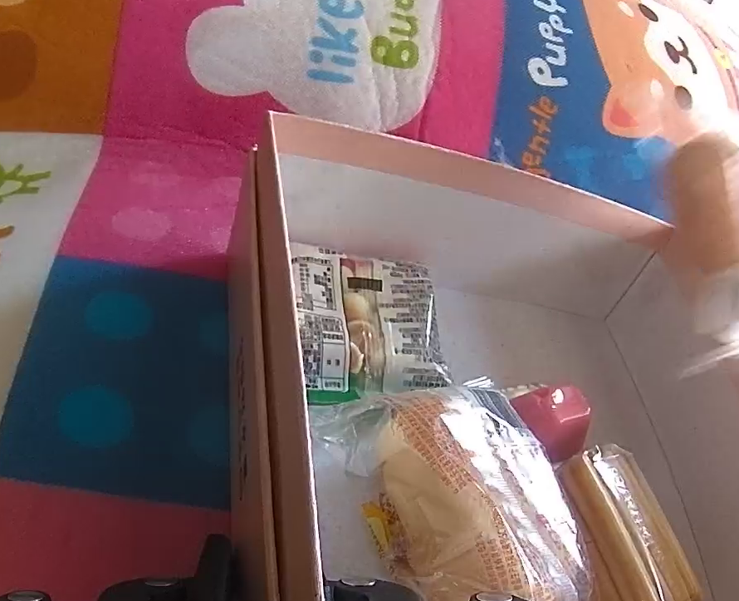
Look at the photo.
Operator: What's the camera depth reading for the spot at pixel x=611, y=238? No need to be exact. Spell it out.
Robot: Twenty-seven centimetres
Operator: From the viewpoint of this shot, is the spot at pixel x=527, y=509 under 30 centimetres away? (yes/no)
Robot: Yes
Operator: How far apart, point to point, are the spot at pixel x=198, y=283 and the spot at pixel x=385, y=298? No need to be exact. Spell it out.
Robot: Seven centimetres
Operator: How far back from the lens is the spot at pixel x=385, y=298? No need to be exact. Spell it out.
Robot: Twenty-three centimetres
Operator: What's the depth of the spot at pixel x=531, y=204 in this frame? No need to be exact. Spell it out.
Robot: Twenty-five centimetres
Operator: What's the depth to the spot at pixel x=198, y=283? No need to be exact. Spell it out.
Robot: Twenty-three centimetres
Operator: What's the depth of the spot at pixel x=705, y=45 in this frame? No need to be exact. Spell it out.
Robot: Thirty-eight centimetres
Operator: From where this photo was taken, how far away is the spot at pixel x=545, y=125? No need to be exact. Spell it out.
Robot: Thirty-four centimetres
